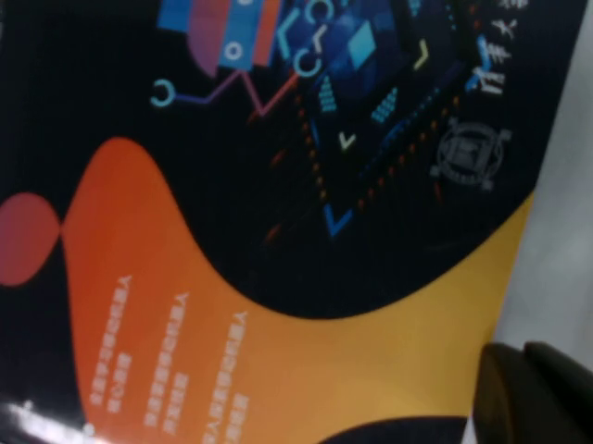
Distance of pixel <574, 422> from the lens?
8 cm
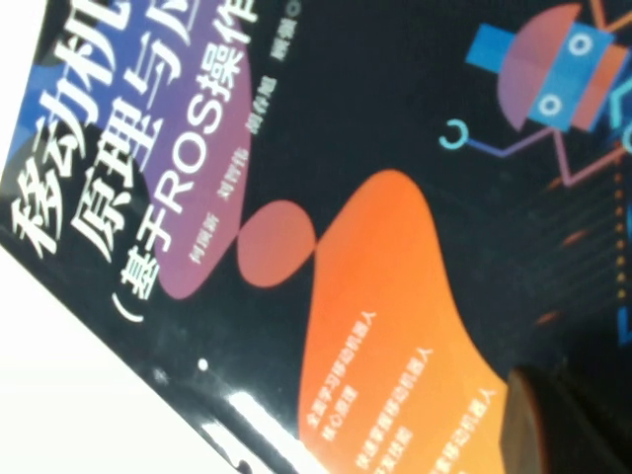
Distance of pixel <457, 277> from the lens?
13 cm
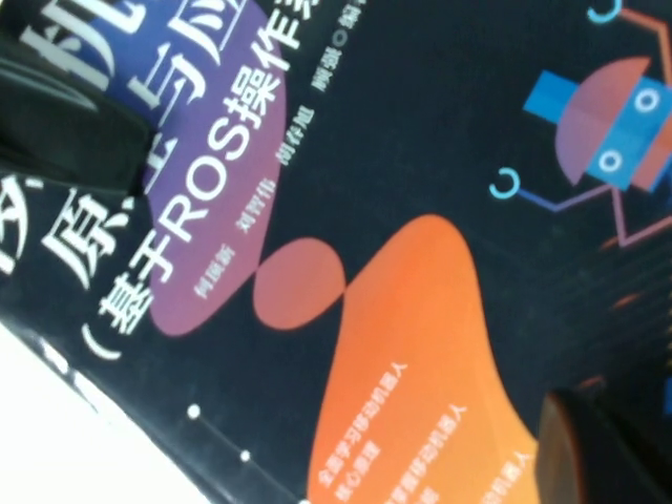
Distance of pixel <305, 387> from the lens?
15 cm
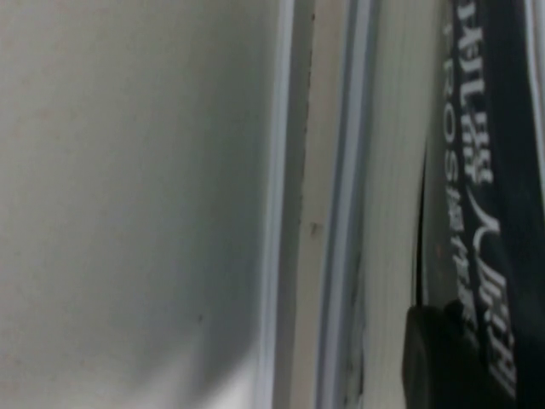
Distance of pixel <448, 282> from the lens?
10 cm
